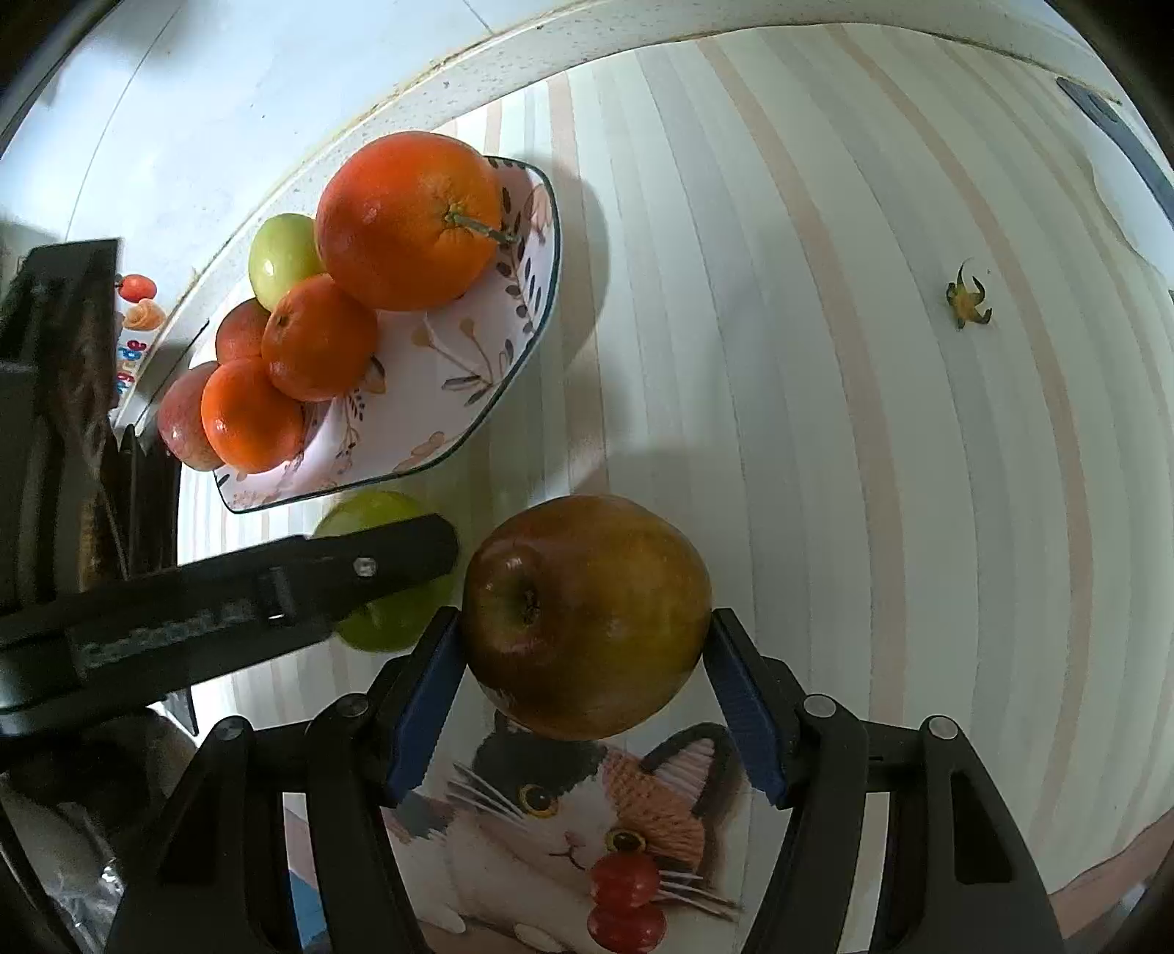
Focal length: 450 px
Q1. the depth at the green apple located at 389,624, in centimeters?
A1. roughly 13 centimeters

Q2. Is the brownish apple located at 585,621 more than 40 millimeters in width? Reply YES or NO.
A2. YES

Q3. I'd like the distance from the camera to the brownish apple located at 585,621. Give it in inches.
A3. roughly 4 inches

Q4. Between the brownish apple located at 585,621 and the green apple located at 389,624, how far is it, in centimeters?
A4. roughly 7 centimeters

